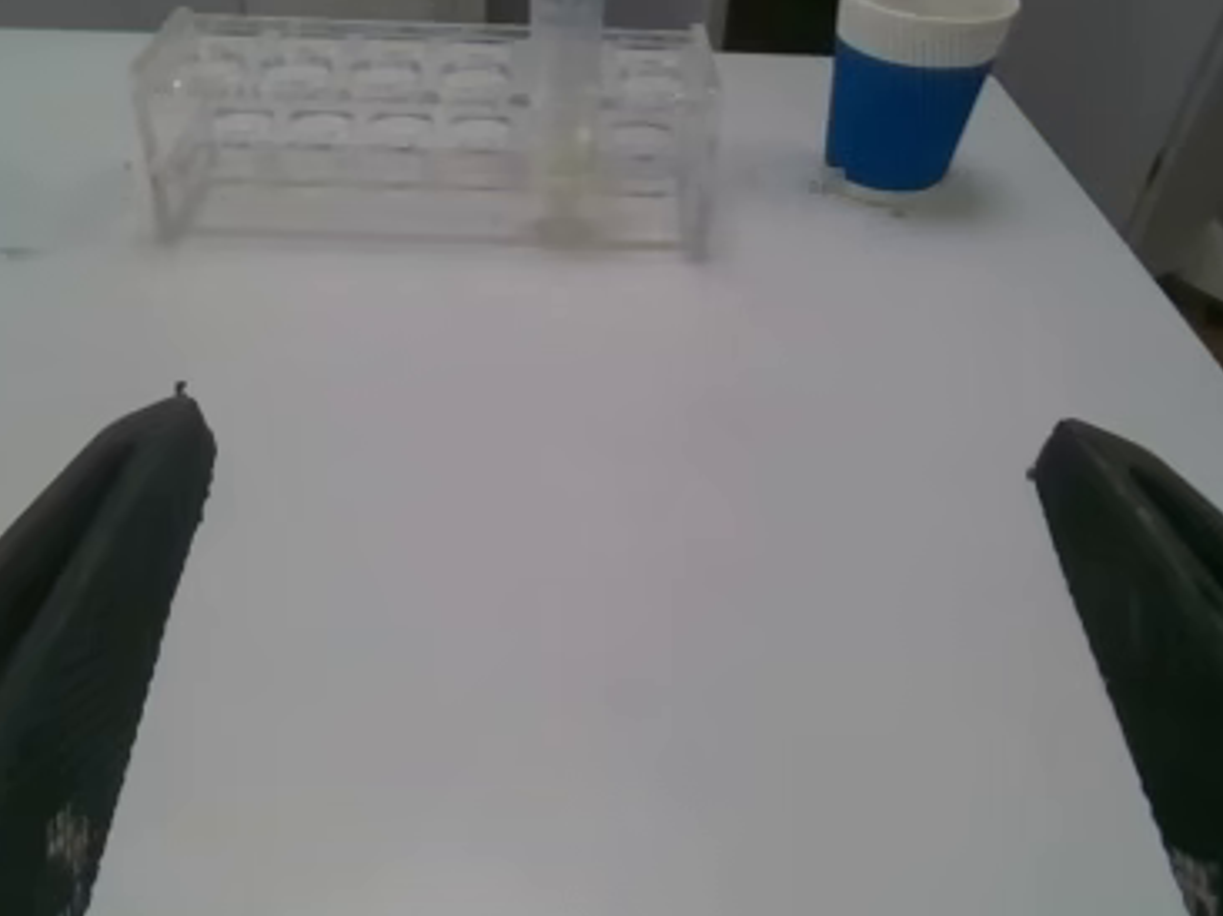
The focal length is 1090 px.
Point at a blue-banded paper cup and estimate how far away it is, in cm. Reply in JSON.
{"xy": [923, 28], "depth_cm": 45.3}
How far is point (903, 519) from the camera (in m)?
0.36
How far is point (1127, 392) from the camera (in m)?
0.41
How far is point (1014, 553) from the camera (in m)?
0.35
